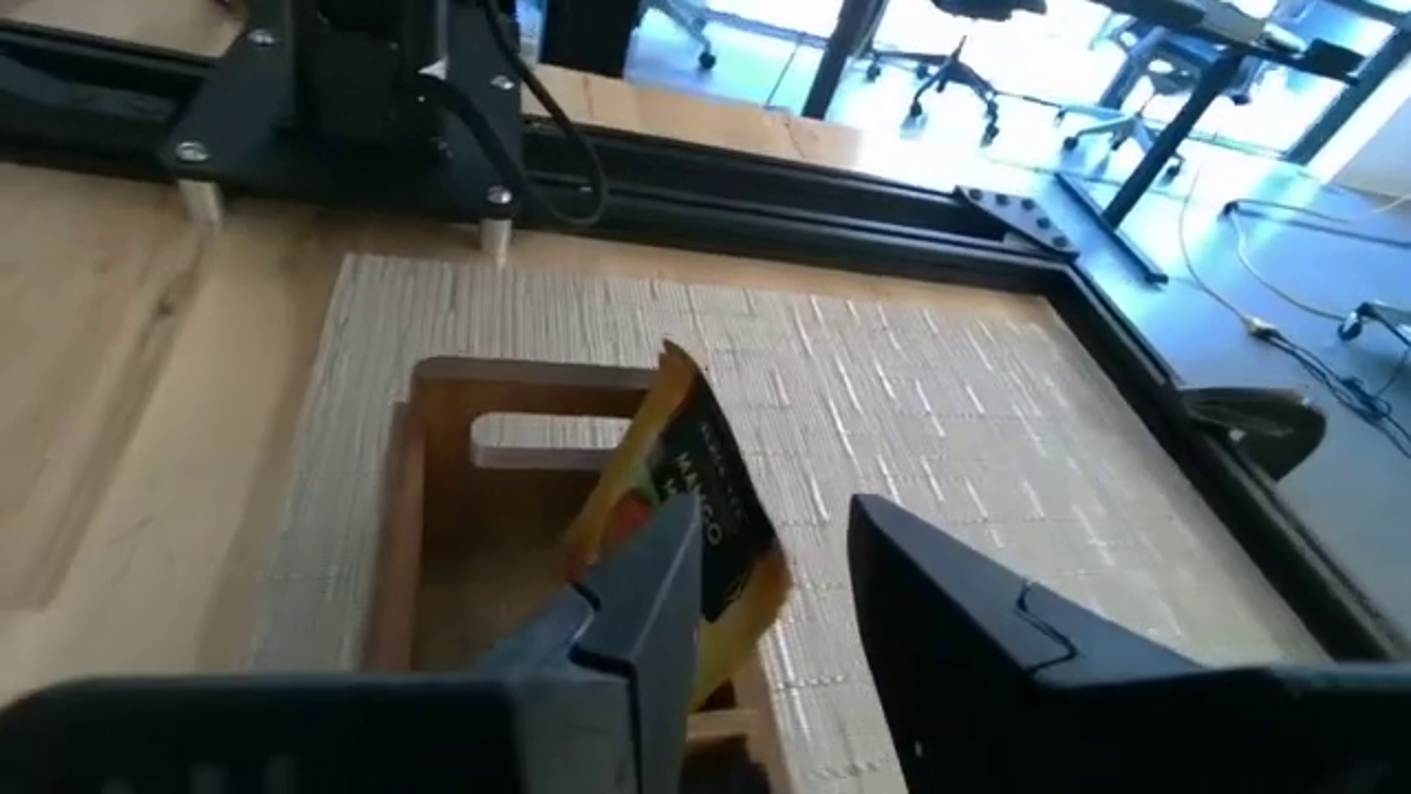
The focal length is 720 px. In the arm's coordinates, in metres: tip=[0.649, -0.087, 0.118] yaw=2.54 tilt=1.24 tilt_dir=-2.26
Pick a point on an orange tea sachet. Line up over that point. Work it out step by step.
Orange tea sachet: pixel (684, 499)
Where the gripper would land: (726, 647)
Error right in the picture ≈ -0.017 m
Error up in the picture ≈ -0.002 m
Picture right, in the arm's axes = (cos(yaw), sin(yaw)) = (cos(2.54), sin(2.54)) = (-0.824, 0.566)
Picture up, in the arm's axes = (-sin(yaw), cos(yaw)) = (-0.566, -0.824)
Move = error right · picture right + error up · picture up = -0.017 · (-0.824, 0.566) + (-0.002) · (-0.566, -0.824) = (0.015, -0.008) m
Goal = tip + move = (0.649, -0.087) + (0.015, -0.008) = (0.664, -0.095) m
Distance to move = √(0.015² + (-0.008)²) = 0.017 m
Lined up already (within 0.02 m)? 0.017 < 0.02, so yes
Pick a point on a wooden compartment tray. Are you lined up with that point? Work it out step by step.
Wooden compartment tray: pixel (442, 475)
Where the gripper would land: (726, 647)
Error right in the picture ≈ -0.067 m
Error up in the picture ≈ 0.056 m
Picture right, in the arm's axes = (cos(yaw), sin(yaw)) = (cos(2.54), sin(2.54)) = (-0.824, 0.566)
Picture up, in the arm's axes = (-sin(yaw), cos(yaw)) = (-0.566, -0.824)
Move = error right · picture right + error up · picture up = -0.067 · (-0.824, 0.566) + 0.056 · (-0.566, -0.824) = (0.024, -0.084) m
Goal = tip + move = (0.649, -0.087) + (0.024, -0.084) = (0.673, -0.171) m
Distance to move = √(0.024² + (-0.084)²) = 0.087 m
Lined up (within 0.02 m)? 0.087 ≥ 0.02, so no
